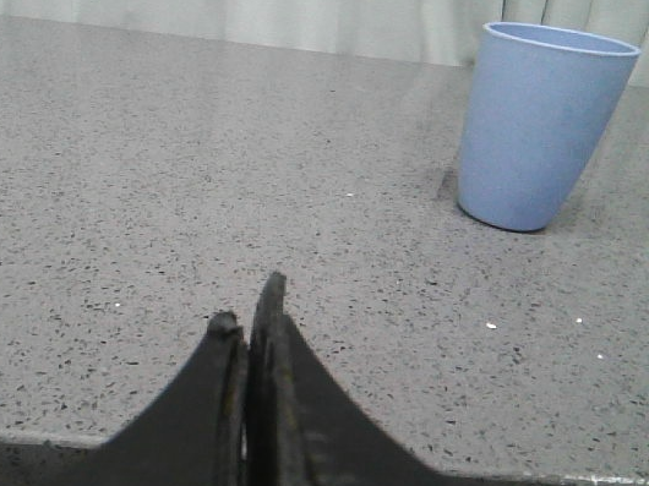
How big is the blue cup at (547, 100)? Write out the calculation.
Physical size ≈ 12.1 cm
Edges: (517, 230), (564, 28)
Size in pixels = √((564 - 517)² + (230 - 28)²) = 207 px
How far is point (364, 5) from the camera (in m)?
0.742
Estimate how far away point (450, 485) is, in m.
0.067
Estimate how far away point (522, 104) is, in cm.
31.3
